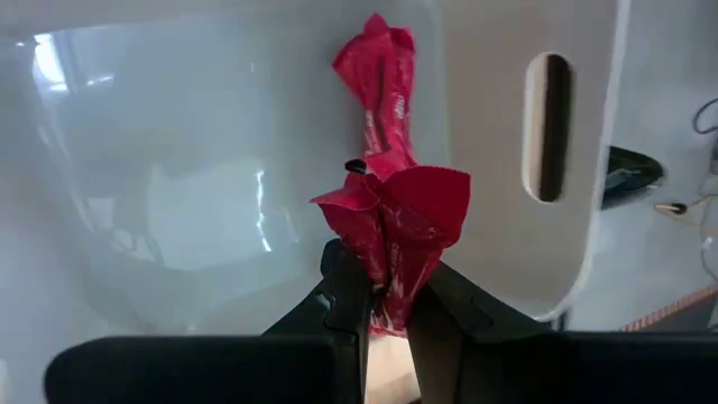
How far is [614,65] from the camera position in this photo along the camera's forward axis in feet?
0.36

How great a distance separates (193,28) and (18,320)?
0.438ft

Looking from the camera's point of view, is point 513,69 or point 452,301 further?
point 513,69

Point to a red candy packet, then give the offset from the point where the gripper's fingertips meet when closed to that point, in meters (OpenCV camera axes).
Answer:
(389,279), offset (-0.003, 0.000, -0.026)

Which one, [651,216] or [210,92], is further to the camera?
[651,216]

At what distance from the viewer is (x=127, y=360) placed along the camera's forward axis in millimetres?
34

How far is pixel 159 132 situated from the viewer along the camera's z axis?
0.456 ft

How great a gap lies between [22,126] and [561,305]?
20.9cm

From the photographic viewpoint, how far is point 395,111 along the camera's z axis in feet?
0.47

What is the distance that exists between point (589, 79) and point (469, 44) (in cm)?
5.2

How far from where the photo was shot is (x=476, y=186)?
0.579 ft

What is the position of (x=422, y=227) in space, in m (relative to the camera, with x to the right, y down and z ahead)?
(0.013, 0.006, 0.075)

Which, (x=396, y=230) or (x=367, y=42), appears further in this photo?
(x=367, y=42)

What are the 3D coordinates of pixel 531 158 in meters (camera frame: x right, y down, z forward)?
(0.071, -0.017, 0.149)

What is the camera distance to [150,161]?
5.55 inches

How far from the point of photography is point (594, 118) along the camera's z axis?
12.2 cm

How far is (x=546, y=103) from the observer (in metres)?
0.14
